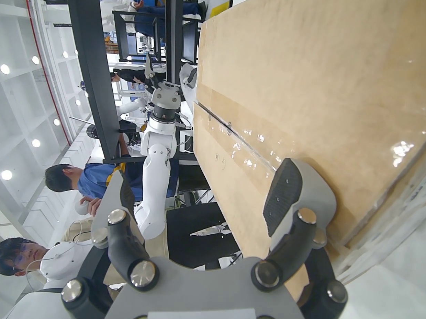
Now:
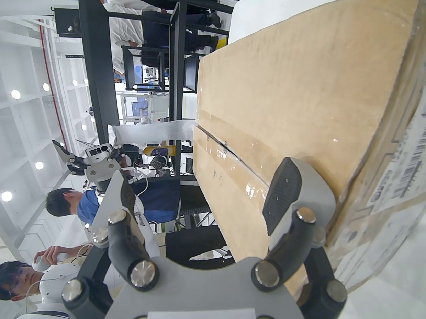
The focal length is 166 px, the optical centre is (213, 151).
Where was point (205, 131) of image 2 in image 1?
[206, 109]
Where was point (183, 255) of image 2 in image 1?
[184, 232]
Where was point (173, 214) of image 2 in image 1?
[171, 192]
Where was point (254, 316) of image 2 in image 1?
on the gripper
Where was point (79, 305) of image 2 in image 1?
on the gripper
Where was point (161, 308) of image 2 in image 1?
on the gripper
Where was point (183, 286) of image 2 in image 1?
on the gripper
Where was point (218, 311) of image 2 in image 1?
on the gripper
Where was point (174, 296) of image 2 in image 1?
on the gripper
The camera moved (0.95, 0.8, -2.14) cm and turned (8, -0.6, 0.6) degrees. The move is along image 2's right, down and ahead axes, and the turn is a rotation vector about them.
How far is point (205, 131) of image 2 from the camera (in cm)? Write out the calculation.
Same point in image 1: (206, 109)
Lens distortion: small
With the camera's turn undone = (206, 109) rotated by (-8, 0.6, -0.6) degrees = (208, 133)
Shift in x = 208 − 205 = 3 px, too small to triangulate
Depth ≈ 27.7 cm
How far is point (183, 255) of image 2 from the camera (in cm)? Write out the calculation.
Same point in image 1: (184, 232)
Lens distortion: small
With the camera's turn undone = (184, 232) rotated by (-8, 0.6, -0.6) degrees = (184, 263)
Shift in y = 263 − 255 = 8 px, too small to triangulate
Depth ≈ 77.1 cm
